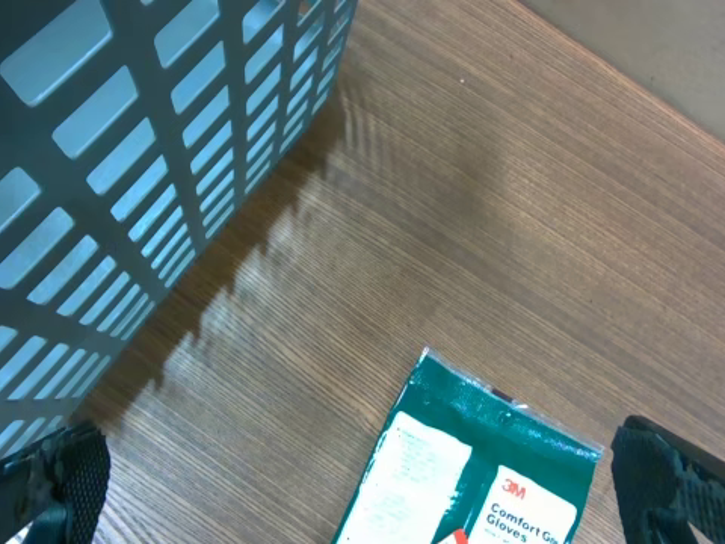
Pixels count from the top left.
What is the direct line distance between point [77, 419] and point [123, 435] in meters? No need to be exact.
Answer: 0.03
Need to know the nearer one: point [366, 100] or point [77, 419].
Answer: point [77, 419]
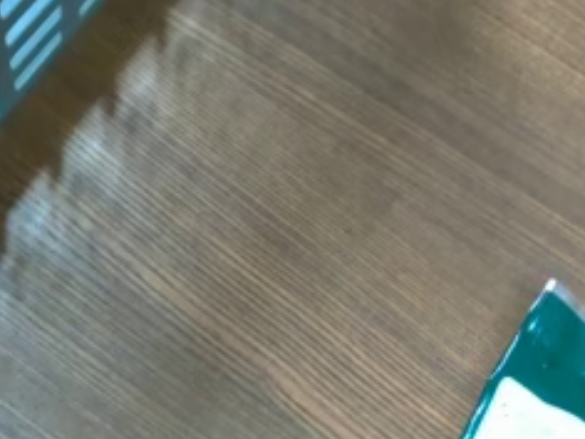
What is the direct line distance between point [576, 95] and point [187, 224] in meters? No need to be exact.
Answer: 0.19
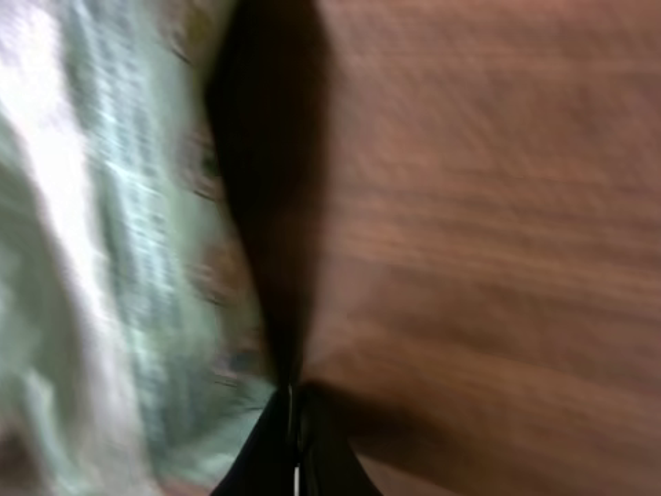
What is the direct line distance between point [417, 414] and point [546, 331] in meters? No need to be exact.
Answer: 0.03
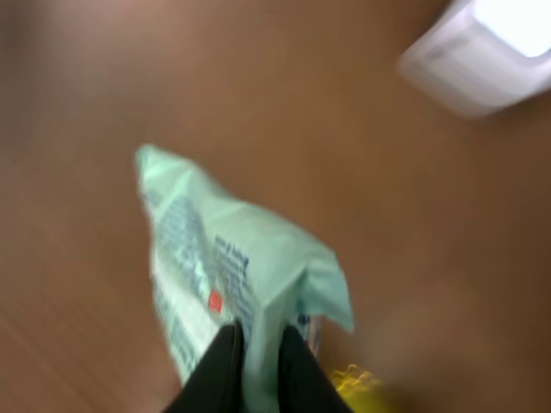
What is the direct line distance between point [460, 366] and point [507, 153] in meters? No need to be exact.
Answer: 0.19
